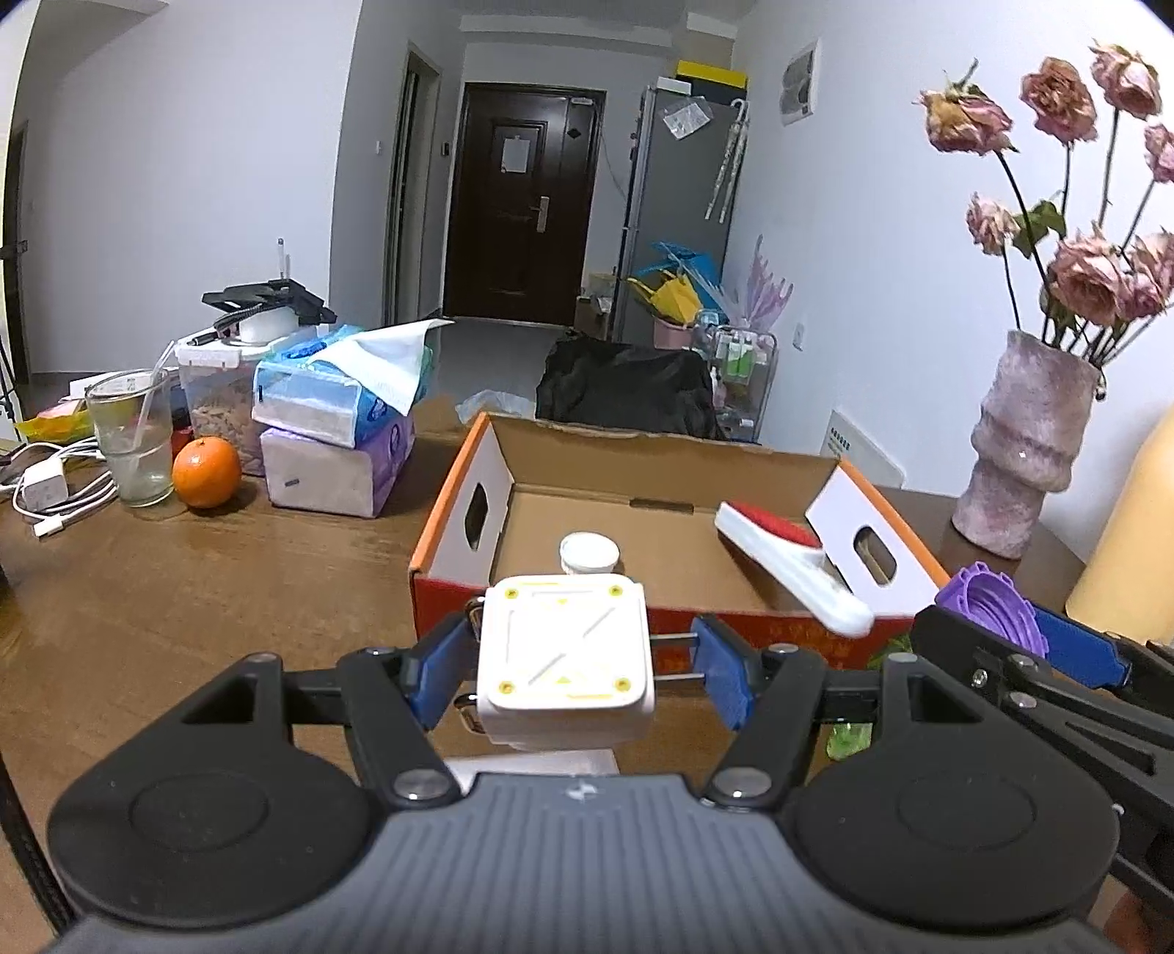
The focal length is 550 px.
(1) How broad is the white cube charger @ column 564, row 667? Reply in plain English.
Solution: 1.6 inches
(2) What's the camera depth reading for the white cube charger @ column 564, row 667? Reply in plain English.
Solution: Depth: 4.7 inches.
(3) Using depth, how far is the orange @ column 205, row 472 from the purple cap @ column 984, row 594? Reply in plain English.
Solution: About 19.4 inches, straight-line.
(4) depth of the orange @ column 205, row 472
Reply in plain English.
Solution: Estimated at 14.3 inches.
